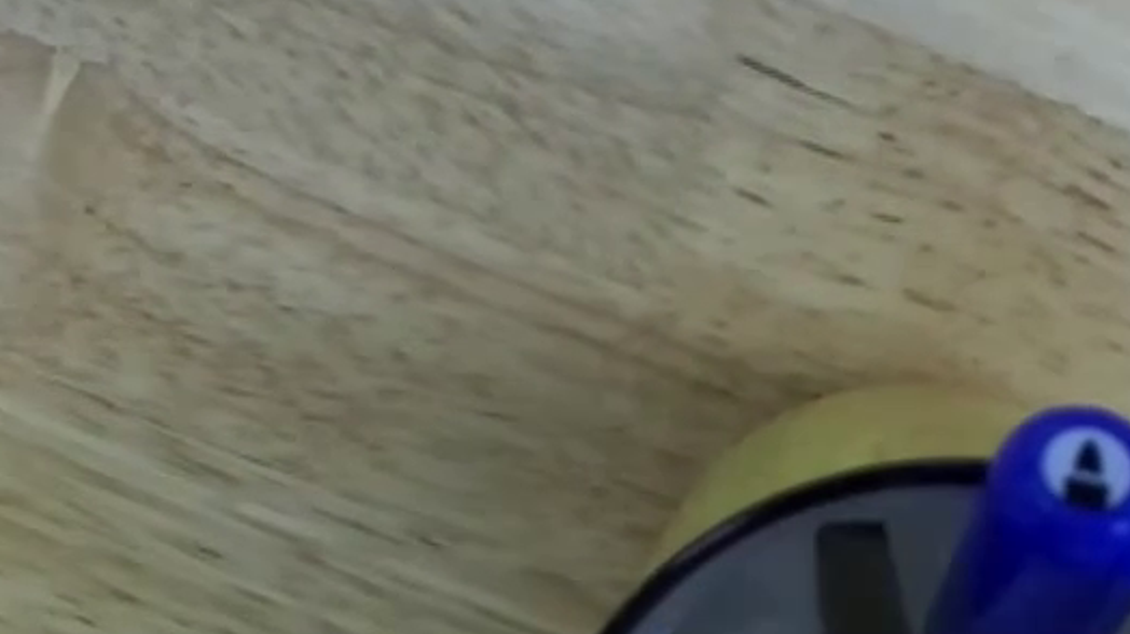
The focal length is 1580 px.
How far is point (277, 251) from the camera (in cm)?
25.3
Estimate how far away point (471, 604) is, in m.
0.266
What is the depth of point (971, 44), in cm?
24.2
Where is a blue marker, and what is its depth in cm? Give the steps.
Position in the image: (1036, 604)
Edges: (952, 565), (1116, 632)
Span in the image = √((1116 - 952)² + (632 - 565)²) = 177 px
Actual span ≈ 1.7 cm
Depth = focal length · actual span / span in the image = 1580 · 1.7 / 177 = 15.2 cm
